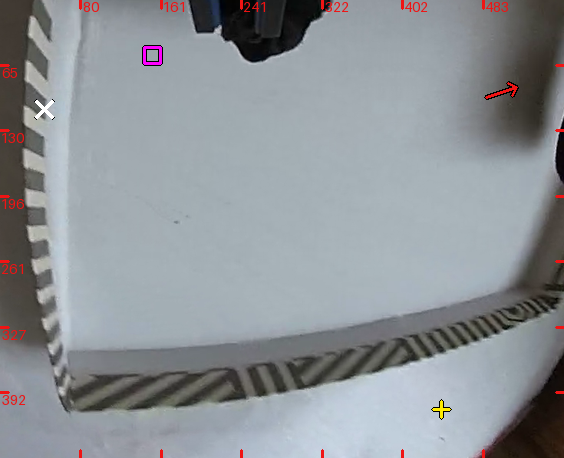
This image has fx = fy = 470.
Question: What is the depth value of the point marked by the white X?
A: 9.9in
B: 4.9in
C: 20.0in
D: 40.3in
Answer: B

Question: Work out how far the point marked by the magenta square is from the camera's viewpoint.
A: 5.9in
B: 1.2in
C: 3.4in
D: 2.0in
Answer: A

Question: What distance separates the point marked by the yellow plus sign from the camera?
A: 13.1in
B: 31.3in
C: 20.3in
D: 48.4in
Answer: A

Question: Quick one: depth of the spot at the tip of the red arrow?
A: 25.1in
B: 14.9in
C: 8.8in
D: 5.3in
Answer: C

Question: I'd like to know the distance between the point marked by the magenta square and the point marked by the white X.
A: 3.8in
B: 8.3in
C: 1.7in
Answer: C

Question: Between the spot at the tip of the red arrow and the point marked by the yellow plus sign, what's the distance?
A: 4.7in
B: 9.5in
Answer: B

